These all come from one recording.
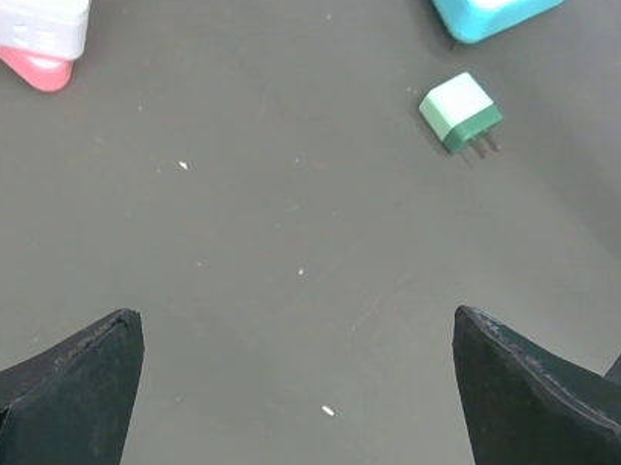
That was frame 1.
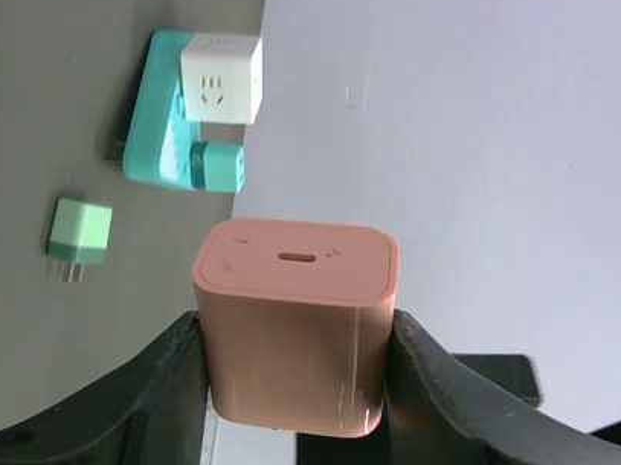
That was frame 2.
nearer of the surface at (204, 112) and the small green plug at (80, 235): the small green plug at (80, 235)
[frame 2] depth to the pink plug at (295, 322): 4.7in
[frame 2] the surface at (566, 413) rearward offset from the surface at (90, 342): 9.1in
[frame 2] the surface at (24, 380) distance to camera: 17.1in
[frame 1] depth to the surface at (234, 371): 14.4in
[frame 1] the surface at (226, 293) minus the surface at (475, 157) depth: -2.7in
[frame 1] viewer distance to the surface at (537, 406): 3.7in
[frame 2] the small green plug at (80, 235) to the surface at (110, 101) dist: 4.5in
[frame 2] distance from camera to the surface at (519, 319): 29.3in
